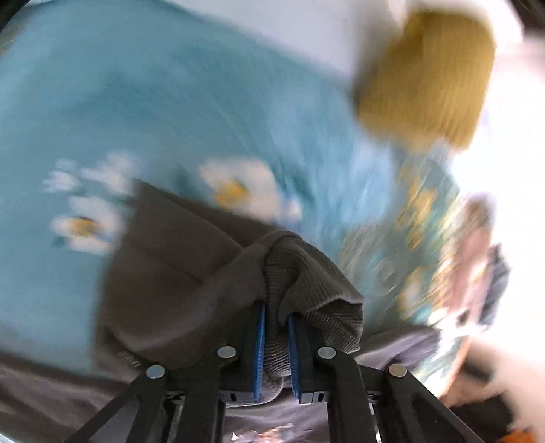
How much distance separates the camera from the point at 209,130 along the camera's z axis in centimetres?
19.3

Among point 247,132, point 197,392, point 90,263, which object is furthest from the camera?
point 247,132

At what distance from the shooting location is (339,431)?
0.038 meters

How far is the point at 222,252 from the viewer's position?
0.568 ft

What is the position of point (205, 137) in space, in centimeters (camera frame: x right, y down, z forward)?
(-5.9, -7.6, 19.1)

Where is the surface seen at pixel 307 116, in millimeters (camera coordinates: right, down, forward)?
(39, -116, 235)

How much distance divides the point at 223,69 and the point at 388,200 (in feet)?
0.909

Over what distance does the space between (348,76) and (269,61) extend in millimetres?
107

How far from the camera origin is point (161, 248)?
0.165m

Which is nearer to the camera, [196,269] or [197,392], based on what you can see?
[197,392]

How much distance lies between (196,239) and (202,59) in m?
0.177

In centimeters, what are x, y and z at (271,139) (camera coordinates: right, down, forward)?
(-0.1, -8.1, 21.9)

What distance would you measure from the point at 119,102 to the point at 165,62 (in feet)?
0.189

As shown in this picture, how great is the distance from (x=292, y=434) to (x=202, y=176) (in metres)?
0.375

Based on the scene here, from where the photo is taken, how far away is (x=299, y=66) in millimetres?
228

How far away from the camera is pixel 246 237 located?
194 millimetres

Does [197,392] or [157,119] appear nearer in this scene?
[197,392]

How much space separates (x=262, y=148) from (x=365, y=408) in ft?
0.699

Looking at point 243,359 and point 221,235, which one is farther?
point 221,235

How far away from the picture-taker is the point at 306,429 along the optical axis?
24.5 cm

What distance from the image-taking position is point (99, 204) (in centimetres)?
15.3

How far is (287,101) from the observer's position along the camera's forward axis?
0.224 meters

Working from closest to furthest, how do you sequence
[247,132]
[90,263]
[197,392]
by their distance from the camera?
[197,392]
[90,263]
[247,132]
